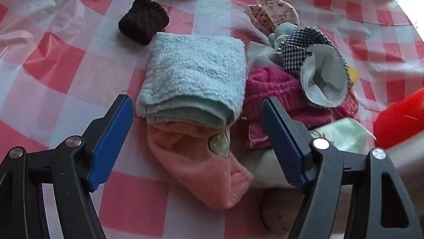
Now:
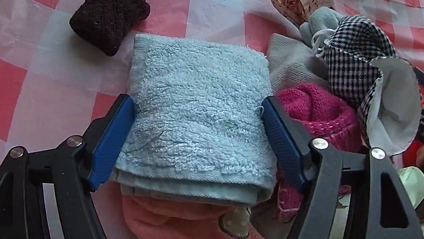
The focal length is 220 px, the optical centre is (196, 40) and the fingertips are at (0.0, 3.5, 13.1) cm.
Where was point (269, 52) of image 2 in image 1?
[247, 52]
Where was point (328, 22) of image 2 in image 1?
[288, 32]
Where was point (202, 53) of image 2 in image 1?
[197, 41]
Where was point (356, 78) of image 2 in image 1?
[298, 60]
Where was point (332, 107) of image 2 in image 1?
[282, 77]
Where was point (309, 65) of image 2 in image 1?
[271, 58]
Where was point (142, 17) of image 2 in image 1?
[164, 25]
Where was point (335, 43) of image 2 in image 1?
[288, 41]
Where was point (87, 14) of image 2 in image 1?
[132, 18]
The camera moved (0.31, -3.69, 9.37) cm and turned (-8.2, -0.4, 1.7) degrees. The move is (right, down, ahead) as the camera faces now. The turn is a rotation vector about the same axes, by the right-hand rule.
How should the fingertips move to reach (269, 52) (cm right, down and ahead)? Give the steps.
Match in image 1: (247, 52)
Lens distortion: small
Corrected for the turn = (247, 52) rotated by (8.2, 0.4, -1.7) degrees = (249, 19)
Disparity in y = 19 - 52 = -33 px
Pixels from centre = 19 - 40 = -21 px
Depth = (focal length * move down - pixels from centre * move ahead) / disparity = (220 * (-3.69) - (-21) * 9.37) / (-33) = (-811.8 - (-196.77)) / (-33) = -615.03 / (-33) = 18.6 cm
Right of the camera ≈ 6.5 cm
Down from the camera ≈ 1.1 cm
Offset = (right, down, depth) - fingertips = (6.5, 1.1, 18.6) - (0.0, 3.5, 13.1) = (6.5, -2.4, 5.5) cm
Between the fingers? no
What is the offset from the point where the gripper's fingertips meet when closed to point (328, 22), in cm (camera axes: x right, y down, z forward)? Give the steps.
Match in image 1: (288, 32)
Lens distortion: too large to triangulate
Depth ≈ 17.0 cm
Right of the camera ≈ 11.8 cm
Down from the camera ≈ -1.6 cm
Offset = (right, down, depth) - fingertips = (11.8, -1.6, 17.0) - (0.0, 3.5, 13.1) = (11.8, -5.1, 3.9) cm
Between the fingers? no
